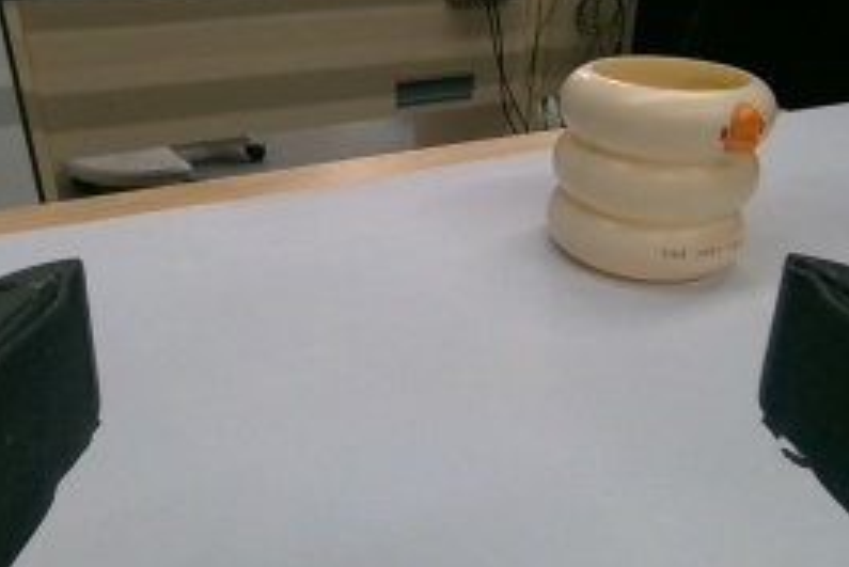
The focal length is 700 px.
> What width must the gripper clear to close on the cup, in centimetres? Use a full sentence.
The real width of the cup is roughly 10.0 centimeters.
> How far into the scene is the cup, counting from the camera, in centimetres? Use a full sentence.
The camera depth at the cup is 33.2 centimeters.
